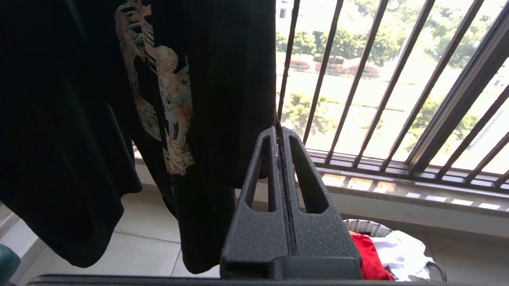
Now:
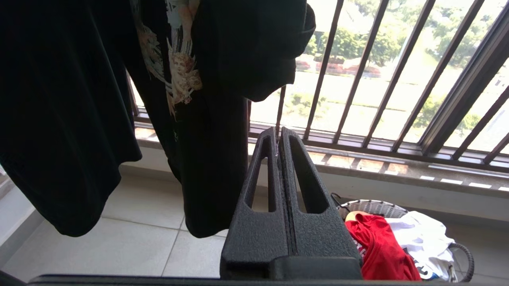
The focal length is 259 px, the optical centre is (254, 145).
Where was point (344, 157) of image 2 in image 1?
[336, 176]
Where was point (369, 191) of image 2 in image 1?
[359, 208]
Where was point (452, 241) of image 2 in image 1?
[430, 260]
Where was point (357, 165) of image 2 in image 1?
[348, 183]
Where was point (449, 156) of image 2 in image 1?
[433, 175]
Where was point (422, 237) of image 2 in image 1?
[403, 256]
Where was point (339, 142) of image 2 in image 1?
[331, 162]
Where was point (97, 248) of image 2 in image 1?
[106, 261]
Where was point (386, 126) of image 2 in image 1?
[375, 147]
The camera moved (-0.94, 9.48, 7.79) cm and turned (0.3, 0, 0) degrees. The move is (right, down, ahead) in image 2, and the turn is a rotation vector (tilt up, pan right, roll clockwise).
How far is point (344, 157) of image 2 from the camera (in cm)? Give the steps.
In image 1: (336, 176)
Lens distortion: small
With the camera's turn undone = (336, 176) rotated by (-0.3, 0, 0) degrees = (336, 177)
Shift in y = 177 - 157 = 20 px
Pixels from centre = 177 - 145 = 32 px
Depth = (focal length * move down - pixels from centre * move ahead) / shift = (259 * 9.48 - 32 * 7.79) / 20 = (2455.32 - 249.28) / 20 = 2206.04 / 20 = 110.3 cm
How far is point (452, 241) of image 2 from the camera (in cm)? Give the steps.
In image 1: (430, 260)
Lens distortion: small
With the camera's turn undone = (430, 260) rotated by (-0.3, 0, 0) degrees = (430, 262)
Shift in x = 430 - 452 = -22 px
Pixels from centre = 430 - 254 = 176 px
Depth = (focal length * move right - pixels from centre * move ahead) / shift = (259 * (-0.94) - 176 * 7.79) / (-22) = (-243.46 - 1371.04) / (-22) = -1614.5 / (-22) = 73.4 cm
